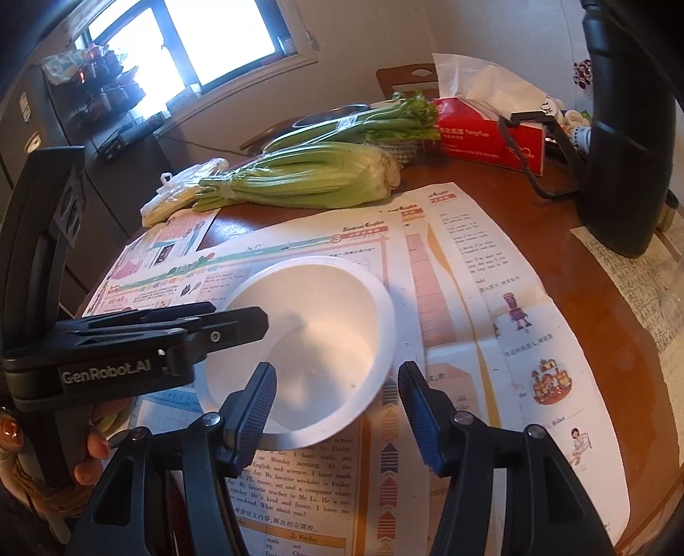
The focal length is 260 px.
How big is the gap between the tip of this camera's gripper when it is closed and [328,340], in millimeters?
33

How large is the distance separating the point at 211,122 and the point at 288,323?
138.4cm

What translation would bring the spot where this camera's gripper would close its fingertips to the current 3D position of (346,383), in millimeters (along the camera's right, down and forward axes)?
(3, 11, 14)

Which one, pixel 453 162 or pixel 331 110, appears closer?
pixel 453 162

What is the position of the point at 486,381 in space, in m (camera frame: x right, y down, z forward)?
(0.085, 0.048, 0.130)

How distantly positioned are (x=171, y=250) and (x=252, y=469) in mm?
381

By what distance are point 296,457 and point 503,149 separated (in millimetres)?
382

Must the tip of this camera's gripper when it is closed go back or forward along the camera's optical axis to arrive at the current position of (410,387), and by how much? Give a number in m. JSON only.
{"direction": "back", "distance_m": 0.031}

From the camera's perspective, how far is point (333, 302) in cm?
15.7

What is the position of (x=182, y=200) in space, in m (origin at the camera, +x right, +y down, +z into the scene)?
(-0.332, -0.209, 0.455)

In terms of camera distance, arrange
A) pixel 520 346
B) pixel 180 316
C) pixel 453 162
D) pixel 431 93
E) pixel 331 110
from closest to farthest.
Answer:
pixel 520 346
pixel 180 316
pixel 453 162
pixel 331 110
pixel 431 93

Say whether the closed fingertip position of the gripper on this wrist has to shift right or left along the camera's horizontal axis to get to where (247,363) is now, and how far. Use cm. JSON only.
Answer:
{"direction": "left", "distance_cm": 5.7}

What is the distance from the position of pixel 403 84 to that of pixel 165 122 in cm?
118.9

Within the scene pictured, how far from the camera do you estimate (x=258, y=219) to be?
0.330m

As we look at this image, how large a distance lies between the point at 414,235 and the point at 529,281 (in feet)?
0.356

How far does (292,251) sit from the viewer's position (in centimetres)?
25.7

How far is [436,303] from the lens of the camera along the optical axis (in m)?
0.172

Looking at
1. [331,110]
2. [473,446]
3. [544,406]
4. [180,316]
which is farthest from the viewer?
[331,110]

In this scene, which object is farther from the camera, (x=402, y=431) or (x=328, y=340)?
(x=328, y=340)

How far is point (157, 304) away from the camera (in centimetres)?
27.8

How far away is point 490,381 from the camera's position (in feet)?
0.423

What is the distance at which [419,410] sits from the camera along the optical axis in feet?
0.286

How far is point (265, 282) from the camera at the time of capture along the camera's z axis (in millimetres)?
154

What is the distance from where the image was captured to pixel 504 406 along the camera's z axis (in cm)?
11.7

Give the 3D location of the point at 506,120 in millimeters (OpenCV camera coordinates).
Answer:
(180, -192, 190)

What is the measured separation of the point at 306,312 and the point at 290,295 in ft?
0.049

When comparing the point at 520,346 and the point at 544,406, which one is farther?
the point at 520,346
